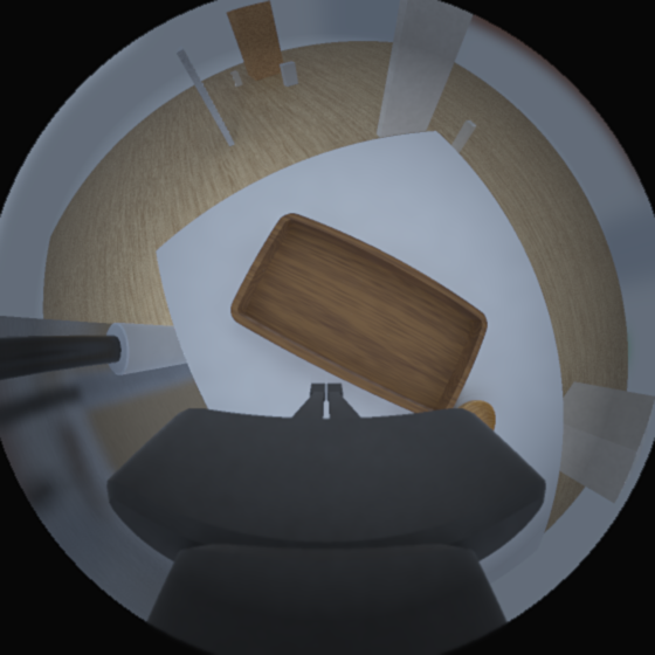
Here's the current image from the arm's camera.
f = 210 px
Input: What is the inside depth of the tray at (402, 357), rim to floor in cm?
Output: Approx. 2.3cm.
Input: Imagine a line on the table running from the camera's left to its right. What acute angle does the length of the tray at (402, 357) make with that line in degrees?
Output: Approx. 27 degrees.
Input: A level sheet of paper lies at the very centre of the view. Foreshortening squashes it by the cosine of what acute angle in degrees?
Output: Approx. 3 degrees.
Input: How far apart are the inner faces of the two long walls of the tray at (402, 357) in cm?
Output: Approx. 12.1cm.
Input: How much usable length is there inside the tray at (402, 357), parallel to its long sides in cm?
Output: Approx. 25.6cm.
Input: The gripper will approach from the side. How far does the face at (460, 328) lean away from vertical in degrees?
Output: Approx. 90 degrees.
